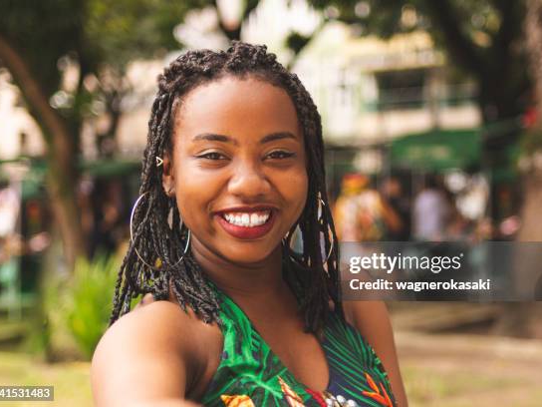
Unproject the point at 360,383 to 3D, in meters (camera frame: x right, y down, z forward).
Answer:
(0.16, 0.31, 1.57)

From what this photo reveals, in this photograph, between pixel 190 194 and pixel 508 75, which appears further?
pixel 508 75

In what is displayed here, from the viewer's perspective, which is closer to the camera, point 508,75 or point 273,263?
point 273,263

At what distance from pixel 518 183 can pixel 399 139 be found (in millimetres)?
2304

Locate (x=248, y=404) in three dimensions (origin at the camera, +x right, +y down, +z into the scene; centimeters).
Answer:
(-3, 31, 137)

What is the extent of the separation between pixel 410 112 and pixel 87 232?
2641cm

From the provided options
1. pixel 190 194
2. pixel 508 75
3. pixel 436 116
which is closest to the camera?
pixel 190 194

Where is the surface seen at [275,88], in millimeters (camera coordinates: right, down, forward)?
(8, -196, 1528)

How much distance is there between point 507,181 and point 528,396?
26.9 feet

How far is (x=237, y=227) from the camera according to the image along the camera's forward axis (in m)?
1.51

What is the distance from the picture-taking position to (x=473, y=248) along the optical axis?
3272 mm

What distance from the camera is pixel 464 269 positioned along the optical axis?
2571 mm

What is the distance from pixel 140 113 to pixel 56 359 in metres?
28.1

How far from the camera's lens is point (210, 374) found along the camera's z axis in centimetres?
140

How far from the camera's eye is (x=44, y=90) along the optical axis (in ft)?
24.6

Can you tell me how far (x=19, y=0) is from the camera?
303 inches

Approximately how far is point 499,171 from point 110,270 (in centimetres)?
859

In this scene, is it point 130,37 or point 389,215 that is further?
point 130,37

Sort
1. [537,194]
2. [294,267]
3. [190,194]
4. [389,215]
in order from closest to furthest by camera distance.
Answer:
1. [190,194]
2. [294,267]
3. [537,194]
4. [389,215]

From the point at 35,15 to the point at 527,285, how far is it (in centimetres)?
545

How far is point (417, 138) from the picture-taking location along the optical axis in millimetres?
12193

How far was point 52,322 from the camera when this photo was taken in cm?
689

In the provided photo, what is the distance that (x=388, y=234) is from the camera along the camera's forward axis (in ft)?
36.1
